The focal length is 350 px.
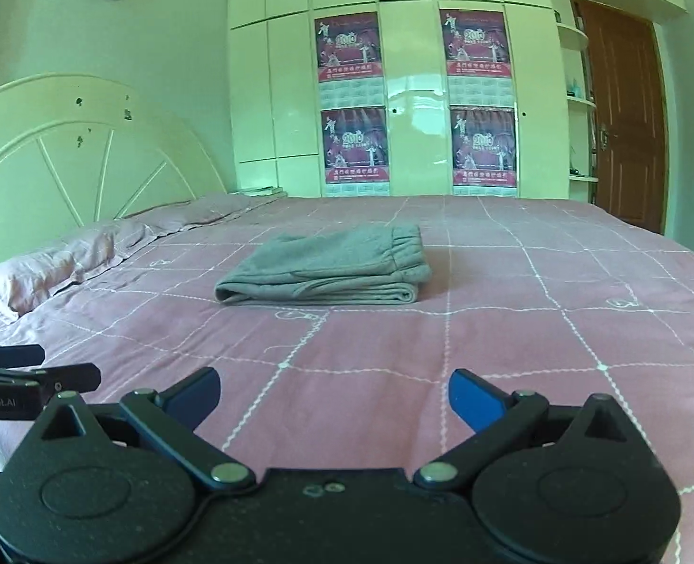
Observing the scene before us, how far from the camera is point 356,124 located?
6.178 feet

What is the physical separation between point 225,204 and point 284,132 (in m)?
0.848

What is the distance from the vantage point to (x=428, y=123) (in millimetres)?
1803

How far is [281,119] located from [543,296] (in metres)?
1.938

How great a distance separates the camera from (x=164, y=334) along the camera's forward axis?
0.394m

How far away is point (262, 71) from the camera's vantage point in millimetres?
1855

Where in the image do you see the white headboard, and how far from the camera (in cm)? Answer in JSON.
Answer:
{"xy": [74, 155], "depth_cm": 93.1}

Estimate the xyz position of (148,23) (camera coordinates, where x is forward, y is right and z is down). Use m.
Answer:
(1.137, -0.917, -1.220)

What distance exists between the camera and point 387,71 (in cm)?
173.5

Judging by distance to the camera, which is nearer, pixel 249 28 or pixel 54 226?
pixel 54 226

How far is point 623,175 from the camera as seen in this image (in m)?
1.903

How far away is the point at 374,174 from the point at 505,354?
71.08 inches

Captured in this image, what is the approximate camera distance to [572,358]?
0.272 m

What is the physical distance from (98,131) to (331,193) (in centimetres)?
134.4

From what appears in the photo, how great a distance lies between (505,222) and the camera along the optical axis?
86.0 centimetres

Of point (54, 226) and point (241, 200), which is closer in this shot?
point (54, 226)

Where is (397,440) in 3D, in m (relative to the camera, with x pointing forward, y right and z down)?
(0.216, 0.033, 0.104)

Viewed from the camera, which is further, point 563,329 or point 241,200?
point 241,200
